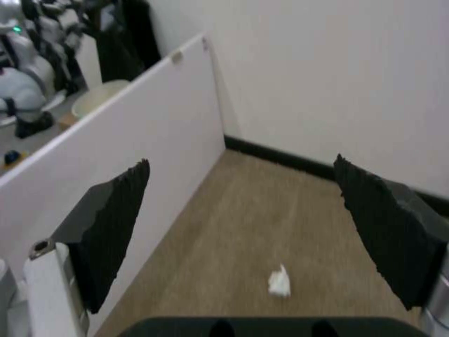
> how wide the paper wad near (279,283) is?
6.0 cm
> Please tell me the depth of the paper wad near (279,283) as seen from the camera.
61.5 cm
